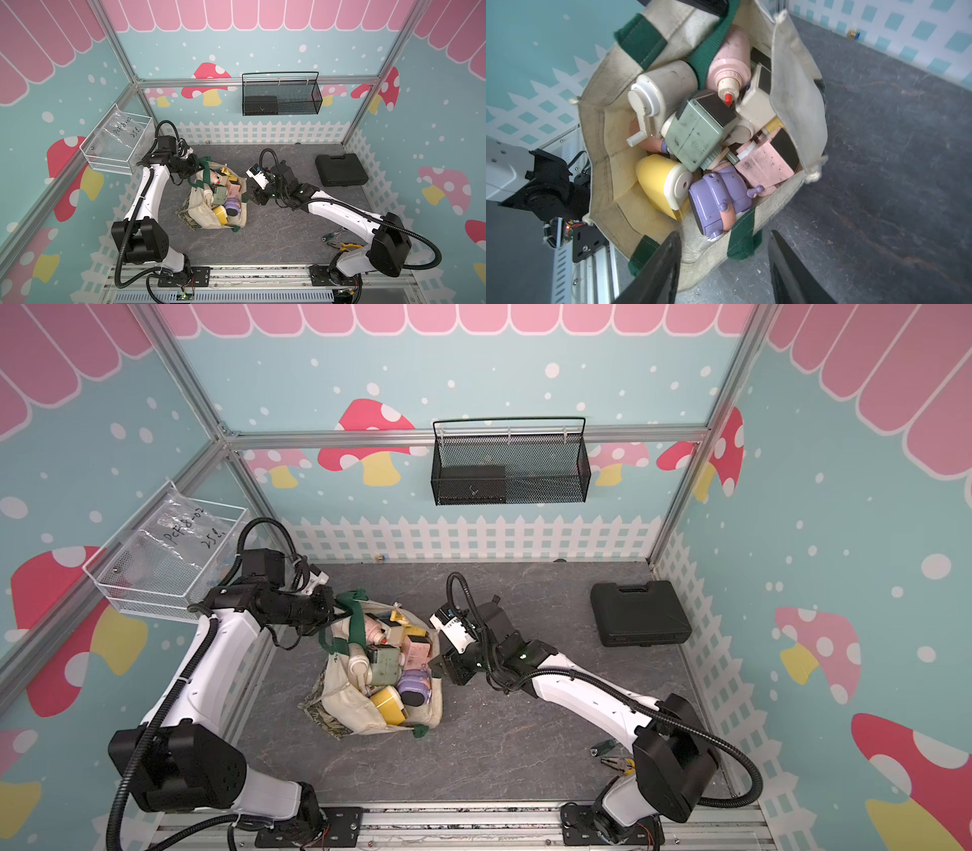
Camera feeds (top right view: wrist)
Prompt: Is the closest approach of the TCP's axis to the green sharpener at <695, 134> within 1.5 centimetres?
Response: no

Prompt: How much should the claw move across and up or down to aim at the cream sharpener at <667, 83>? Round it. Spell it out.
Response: seven centimetres left and six centimetres up

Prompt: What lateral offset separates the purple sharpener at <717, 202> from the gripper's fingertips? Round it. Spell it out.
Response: one centimetre left

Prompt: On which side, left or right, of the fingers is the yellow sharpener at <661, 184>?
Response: left

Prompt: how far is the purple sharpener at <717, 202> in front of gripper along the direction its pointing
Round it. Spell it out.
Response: nine centimetres

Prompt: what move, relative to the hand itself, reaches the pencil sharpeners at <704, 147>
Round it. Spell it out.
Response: two centimetres left, zero centimetres up and eleven centimetres forward

